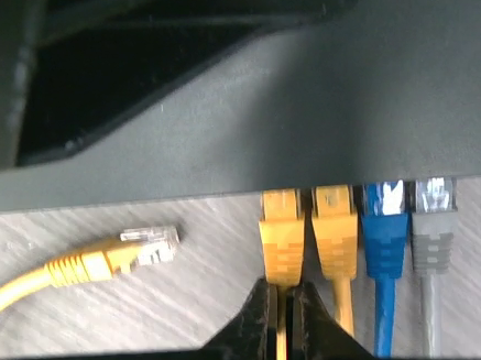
The lateral move that lines the hand up with the blue plug @ (386, 235) is 2.9 centimeters to the right.
The TCP must translate sideways to align with the loose yellow plug @ (126, 251), by 5.4 centimeters to the left.
The camera is separated from the grey plug @ (435, 235) by 12.8 centimeters.
To grasp the grey plug @ (435, 235), the jaws have to slide right.
